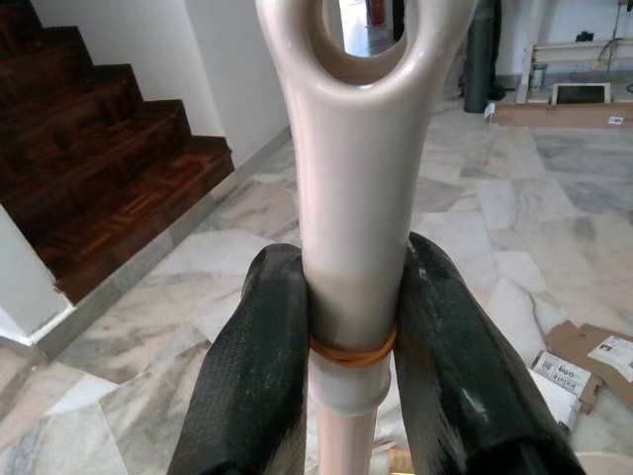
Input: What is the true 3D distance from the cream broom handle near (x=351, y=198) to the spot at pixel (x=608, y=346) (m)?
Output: around 1.079 m
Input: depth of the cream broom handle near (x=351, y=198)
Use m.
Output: around 0.067 m
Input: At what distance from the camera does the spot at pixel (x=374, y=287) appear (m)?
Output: around 0.077 m
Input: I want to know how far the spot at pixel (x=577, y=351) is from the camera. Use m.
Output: around 0.913 m
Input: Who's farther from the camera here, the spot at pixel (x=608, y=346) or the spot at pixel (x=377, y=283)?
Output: the spot at pixel (x=608, y=346)
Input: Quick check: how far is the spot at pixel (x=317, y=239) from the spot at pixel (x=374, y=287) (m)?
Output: around 0.014 m
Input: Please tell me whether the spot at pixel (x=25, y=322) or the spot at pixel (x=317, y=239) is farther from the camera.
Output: the spot at pixel (x=25, y=322)
